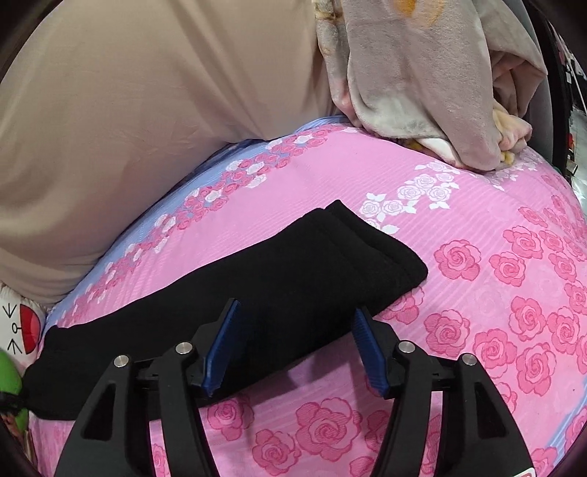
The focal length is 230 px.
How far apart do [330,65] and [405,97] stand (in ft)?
0.48

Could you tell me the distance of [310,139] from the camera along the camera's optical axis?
38.0 cm

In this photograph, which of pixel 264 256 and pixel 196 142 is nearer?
pixel 264 256

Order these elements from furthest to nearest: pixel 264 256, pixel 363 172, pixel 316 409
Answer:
pixel 363 172, pixel 264 256, pixel 316 409

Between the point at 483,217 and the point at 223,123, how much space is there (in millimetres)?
466

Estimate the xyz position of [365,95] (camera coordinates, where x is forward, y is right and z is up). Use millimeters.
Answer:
(299, 117, 248)

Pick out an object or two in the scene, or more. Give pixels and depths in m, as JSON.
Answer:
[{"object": "pink bed sheet", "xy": [477, 294], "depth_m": 0.107}]

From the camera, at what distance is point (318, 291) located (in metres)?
0.14

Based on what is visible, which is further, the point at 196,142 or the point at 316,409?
the point at 196,142

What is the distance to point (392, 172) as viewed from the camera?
232mm

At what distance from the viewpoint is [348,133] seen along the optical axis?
34.7 centimetres

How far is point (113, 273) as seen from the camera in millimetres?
372

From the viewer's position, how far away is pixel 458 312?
4.20 inches

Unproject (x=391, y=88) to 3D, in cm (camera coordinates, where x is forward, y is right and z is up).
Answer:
(27.0, 15.3, 24.8)

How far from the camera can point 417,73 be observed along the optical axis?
0.721 ft

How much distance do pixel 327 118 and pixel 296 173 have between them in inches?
8.78

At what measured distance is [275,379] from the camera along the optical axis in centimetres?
12.4

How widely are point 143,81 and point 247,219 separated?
0.34m
